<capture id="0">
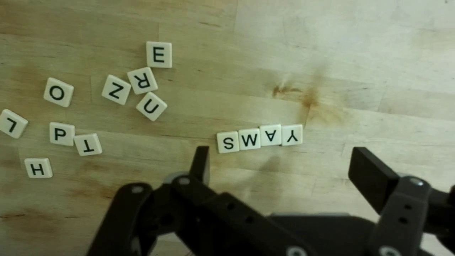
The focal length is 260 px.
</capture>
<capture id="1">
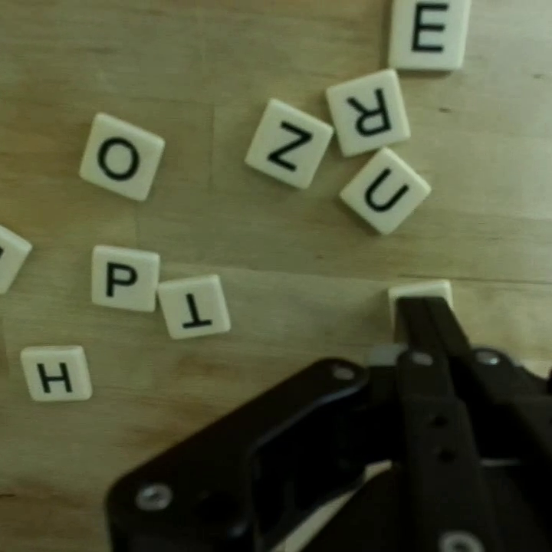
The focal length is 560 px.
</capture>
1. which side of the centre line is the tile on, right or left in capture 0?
Left
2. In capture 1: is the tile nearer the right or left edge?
Right
